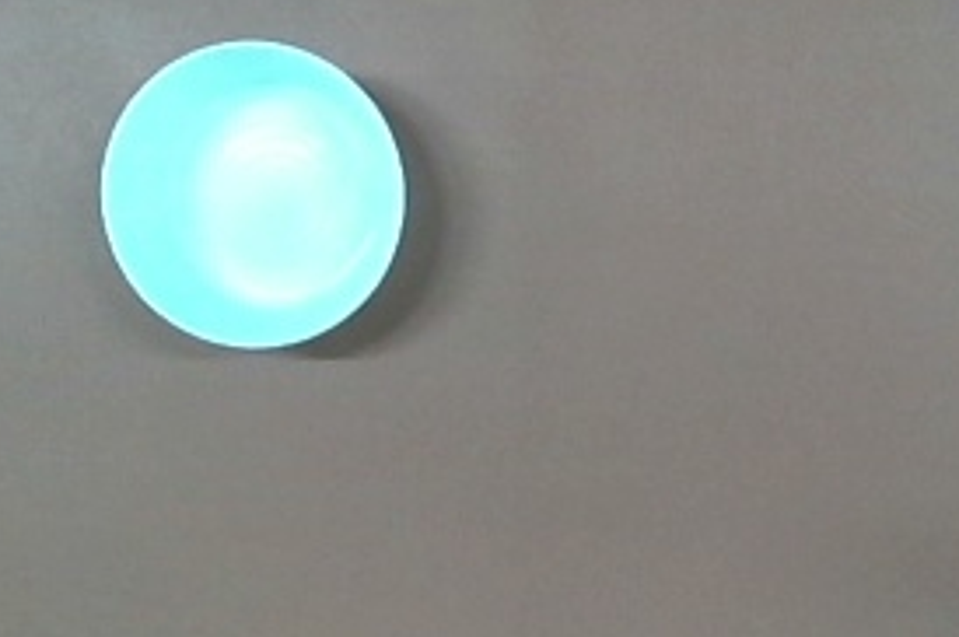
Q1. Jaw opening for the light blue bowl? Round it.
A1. ~12 centimetres.

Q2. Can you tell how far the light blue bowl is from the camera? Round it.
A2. ~56 centimetres.

